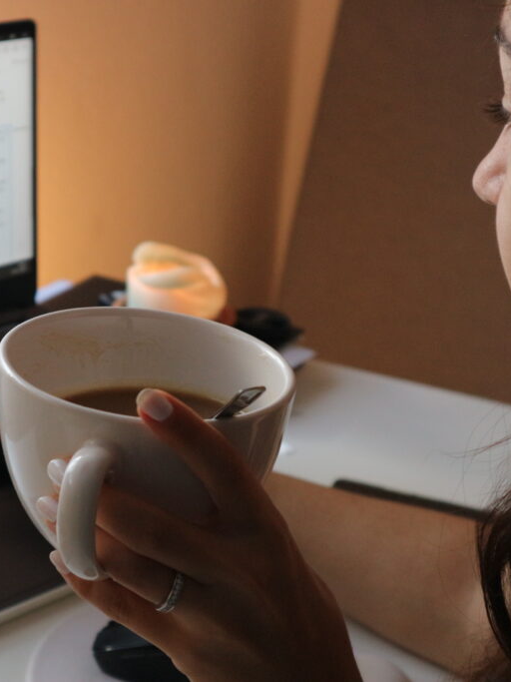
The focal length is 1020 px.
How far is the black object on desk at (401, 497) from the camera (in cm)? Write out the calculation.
Opposite edges: (334, 482), (487, 516)
Real size ≈ 13.4 cm
Apparent size = sqrt((487 - 334)^2 + (516 - 482)^2) = 157 px
Depth = focal length * real size / apparent size = 1020 * 13.4 / 157 = 87.1 cm
